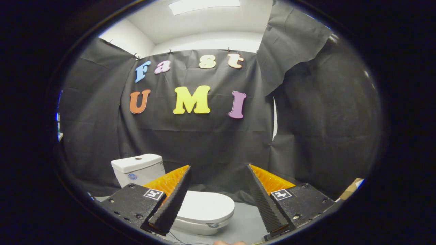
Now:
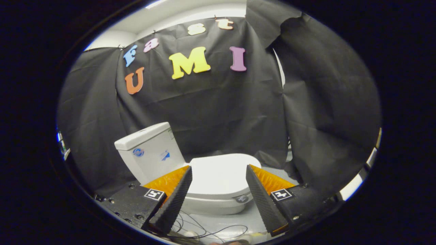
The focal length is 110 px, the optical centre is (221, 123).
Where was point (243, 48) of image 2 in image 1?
[245, 94]
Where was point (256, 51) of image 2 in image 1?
[256, 97]
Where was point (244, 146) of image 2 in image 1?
[227, 185]
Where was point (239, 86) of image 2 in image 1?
[233, 133]
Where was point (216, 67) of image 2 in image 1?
[216, 111]
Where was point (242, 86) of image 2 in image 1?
[235, 133]
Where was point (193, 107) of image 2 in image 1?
[186, 144]
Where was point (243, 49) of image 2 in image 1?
[244, 95]
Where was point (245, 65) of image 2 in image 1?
[243, 112]
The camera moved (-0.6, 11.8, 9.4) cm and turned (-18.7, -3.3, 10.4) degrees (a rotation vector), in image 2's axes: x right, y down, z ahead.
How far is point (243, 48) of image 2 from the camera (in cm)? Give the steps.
Same point in image 1: (245, 94)
Lens distortion: too large to triangulate
Depth: about 79.7 cm
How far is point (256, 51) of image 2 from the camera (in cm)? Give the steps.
Same point in image 1: (256, 97)
Lens distortion: too large to triangulate
Depth: about 77.2 cm
